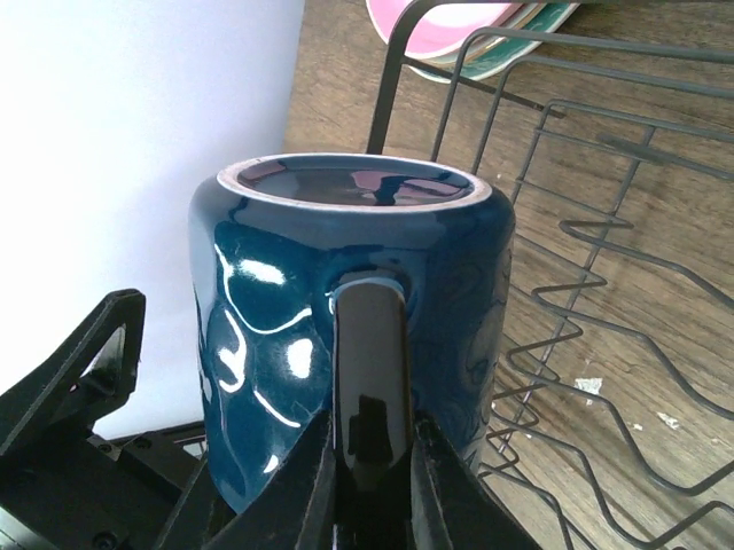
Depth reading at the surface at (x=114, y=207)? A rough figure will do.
612 millimeters
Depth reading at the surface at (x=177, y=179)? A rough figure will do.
635 millimeters
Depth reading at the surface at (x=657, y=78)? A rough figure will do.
208 millimeters
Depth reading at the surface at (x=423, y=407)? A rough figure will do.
102 millimeters
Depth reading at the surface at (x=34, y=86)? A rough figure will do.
505 millimeters
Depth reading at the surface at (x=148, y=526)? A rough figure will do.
172 millimeters
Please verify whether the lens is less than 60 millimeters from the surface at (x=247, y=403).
No
